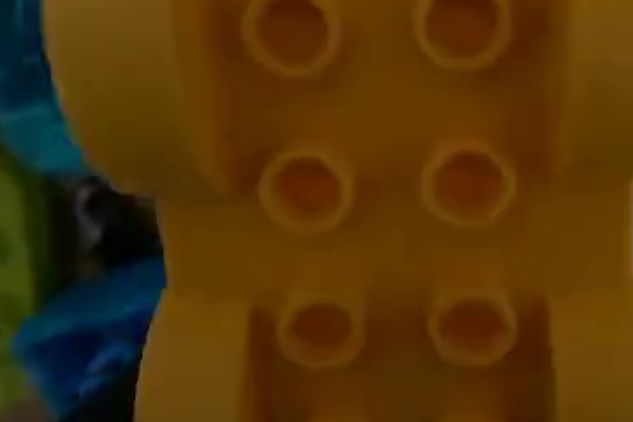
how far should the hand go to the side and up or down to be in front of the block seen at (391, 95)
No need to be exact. Left: 0 cm; up: 5 cm
